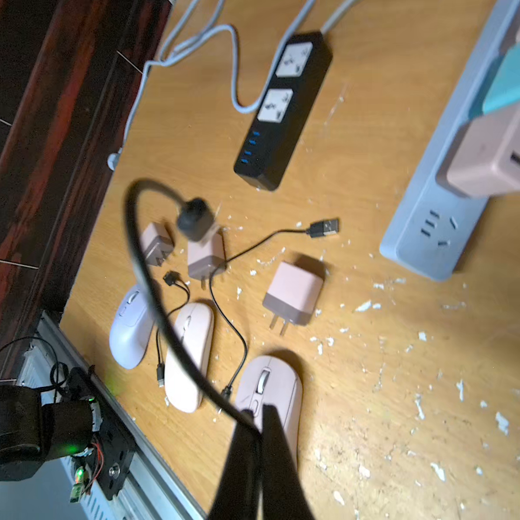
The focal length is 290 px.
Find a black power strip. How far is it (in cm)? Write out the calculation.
Location: (262, 161)
Endpoints: (263, 99), (307, 117)
Span in the image = sqrt((307 - 263)^2 + (117 - 99)^2) = 48 px
Real span ≈ 5.2 cm
Distance = focal length * real span / span in the image = 290 * 5.2 / 48 = 31.4 cm
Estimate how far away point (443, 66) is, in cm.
24.9
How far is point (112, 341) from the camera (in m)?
0.391
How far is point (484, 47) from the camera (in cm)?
19.6
